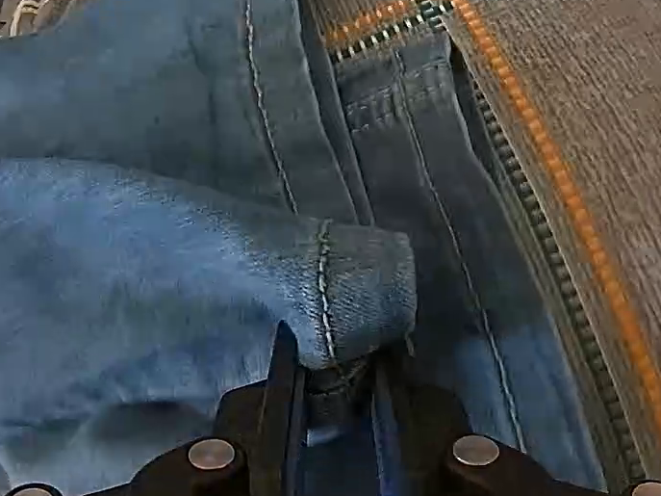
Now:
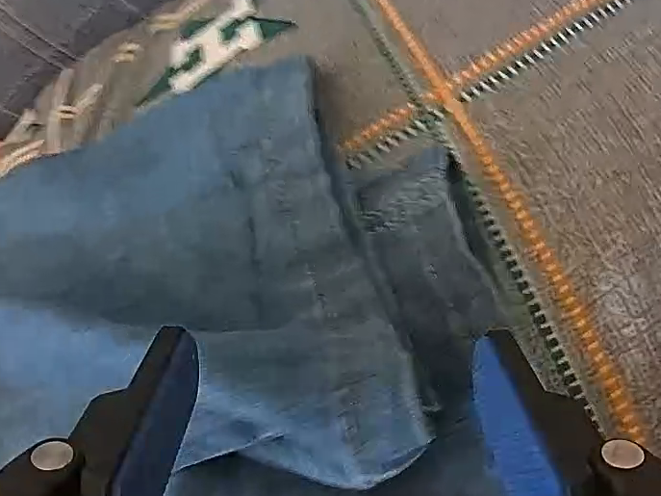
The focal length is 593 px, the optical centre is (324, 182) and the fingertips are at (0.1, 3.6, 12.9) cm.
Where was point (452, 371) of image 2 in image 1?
[447, 306]
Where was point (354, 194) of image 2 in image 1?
[338, 86]
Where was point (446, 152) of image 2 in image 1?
[450, 45]
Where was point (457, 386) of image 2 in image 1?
[453, 326]
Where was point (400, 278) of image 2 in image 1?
[387, 186]
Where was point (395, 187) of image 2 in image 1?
[388, 79]
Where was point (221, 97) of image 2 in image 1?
out of view
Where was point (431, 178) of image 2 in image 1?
[433, 68]
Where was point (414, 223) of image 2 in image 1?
[408, 121]
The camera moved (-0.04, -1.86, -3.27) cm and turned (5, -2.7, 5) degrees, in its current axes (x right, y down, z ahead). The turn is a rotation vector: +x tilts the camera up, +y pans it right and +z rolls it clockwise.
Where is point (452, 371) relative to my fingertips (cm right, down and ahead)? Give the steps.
In image 1: (447, 306)
Lens distortion: too large to triangulate
Depth ~ 16.5 cm
Right of the camera ~ 3.8 cm
Down from the camera ~ 5.5 cm
Offset = (right, down, depth) - fingertips = (3.8, 5.5, 16.5) - (0.1, 3.6, 12.9) = (3.7, 1.9, 3.6) cm
Between the fingers? no
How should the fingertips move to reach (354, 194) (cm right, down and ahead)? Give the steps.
In image 1: (338, 86)
Lens distortion: small
With the camera's turn undone = (338, 86) rotated by (-5, 2.7, -5) degrees = (360, 136)
Shift in y = 136 - 194 = -58 px
Pixels from centre = 136 - 182 = -46 px
Depth = (focal length * move down - pixels from centre * move ahead) / shift = (593 * (-1.86) - (-46) * (-3.27)) / (-58) = (-1102.98 - 150.42) / (-58) = -1253.4 / (-58) = 21.6 cm
Right of the camera = (x - centre x) * depth / focal length = (354 - 324) * 21.6 / 593 = 1.1 cm
Down from the camera = (y - centre y) * depth / focal length = (194 - 182) * 21.6 / 593 = 0.4 cm
Offset = (right, down, depth) - fingertips = (1.1, 0.4, 21.6) - (0.1, 3.6, 12.9) = (1.0, -3.2, 8.7) cm
Between the fingers? no
